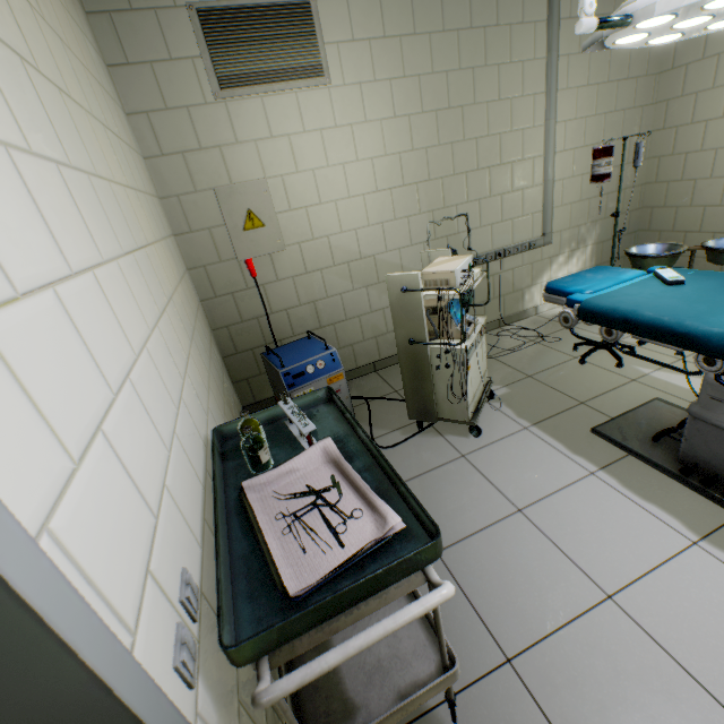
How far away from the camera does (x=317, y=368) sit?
8.05 feet

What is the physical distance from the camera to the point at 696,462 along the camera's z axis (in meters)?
1.85

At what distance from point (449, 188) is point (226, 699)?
353cm

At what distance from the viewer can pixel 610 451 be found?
2141mm

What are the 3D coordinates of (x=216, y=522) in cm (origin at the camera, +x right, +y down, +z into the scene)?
(-41, 45, 103)

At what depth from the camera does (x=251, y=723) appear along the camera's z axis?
0.92 metres

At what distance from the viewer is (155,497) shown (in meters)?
0.81

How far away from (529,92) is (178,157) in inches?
118

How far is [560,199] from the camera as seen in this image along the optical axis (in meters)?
3.71

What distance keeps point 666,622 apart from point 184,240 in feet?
11.0

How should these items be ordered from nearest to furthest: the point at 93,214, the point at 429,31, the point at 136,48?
1. the point at 93,214
2. the point at 136,48
3. the point at 429,31

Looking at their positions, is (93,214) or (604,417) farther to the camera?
(604,417)

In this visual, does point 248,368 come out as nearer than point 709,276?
No

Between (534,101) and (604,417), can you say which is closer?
(604,417)

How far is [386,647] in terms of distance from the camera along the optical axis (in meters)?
1.25

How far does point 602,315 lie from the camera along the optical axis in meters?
1.86

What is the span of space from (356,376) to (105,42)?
114 inches

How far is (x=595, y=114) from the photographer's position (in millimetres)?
3510

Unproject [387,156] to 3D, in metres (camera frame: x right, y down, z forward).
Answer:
(0.21, -1.68, 2.96)

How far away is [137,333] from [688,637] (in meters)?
2.15

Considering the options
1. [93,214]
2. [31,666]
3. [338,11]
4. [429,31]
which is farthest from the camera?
[429,31]

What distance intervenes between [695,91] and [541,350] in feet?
9.27

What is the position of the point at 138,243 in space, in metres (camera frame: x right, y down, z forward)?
(-0.90, -0.48, 1.47)
